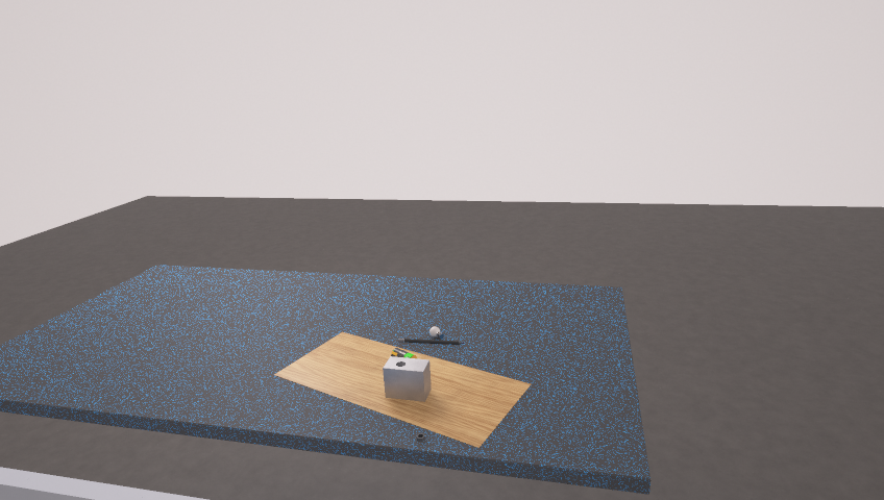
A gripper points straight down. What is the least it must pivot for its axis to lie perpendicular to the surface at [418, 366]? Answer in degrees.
1

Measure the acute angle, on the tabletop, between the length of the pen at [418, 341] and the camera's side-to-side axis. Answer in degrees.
10

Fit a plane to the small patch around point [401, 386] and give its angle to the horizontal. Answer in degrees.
90

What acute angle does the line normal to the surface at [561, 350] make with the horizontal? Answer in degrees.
90

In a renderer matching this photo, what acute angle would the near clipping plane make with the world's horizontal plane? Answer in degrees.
71

